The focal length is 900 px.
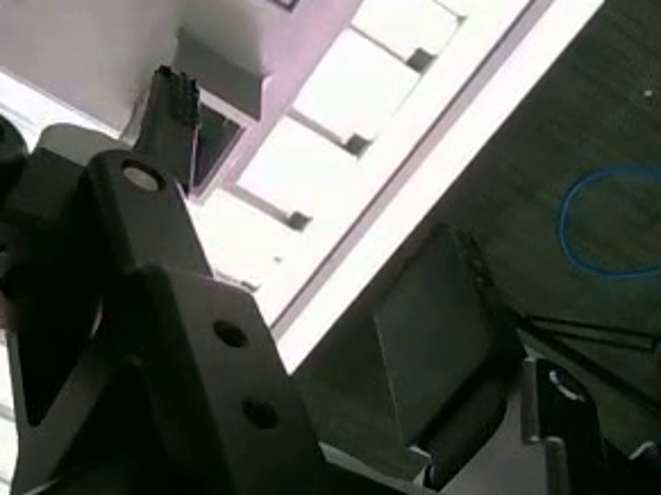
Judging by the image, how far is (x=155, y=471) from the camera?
0.265 feet

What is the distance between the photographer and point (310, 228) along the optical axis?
14.45 inches

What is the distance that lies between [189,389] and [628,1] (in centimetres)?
123.7

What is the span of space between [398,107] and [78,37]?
12.0 cm

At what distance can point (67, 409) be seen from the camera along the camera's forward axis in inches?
3.97

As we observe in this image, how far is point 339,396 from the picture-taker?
1.533 m

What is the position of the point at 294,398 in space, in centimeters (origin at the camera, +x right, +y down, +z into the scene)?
(-0.4, 1.5, 8.7)

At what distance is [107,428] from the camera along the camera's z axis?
0.093 m

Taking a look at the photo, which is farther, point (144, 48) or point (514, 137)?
point (514, 137)

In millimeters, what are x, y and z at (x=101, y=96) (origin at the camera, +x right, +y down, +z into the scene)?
(-84, -56, 325)

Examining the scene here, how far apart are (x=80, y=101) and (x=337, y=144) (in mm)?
98

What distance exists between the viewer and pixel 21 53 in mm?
314

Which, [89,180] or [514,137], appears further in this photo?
[514,137]

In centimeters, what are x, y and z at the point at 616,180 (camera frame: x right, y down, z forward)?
(40.8, -9.6, 134.1)

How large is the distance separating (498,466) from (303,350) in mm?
284

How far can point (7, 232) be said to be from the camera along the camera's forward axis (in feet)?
0.347

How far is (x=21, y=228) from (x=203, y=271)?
2.3cm

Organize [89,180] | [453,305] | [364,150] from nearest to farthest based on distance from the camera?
[89,180]
[453,305]
[364,150]

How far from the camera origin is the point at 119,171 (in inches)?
4.47

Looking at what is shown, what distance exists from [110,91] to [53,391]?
0.232 m

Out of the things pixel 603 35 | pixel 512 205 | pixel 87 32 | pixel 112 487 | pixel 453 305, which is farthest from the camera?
pixel 512 205

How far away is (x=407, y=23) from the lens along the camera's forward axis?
0.324 meters

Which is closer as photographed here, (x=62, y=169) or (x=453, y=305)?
(x=62, y=169)
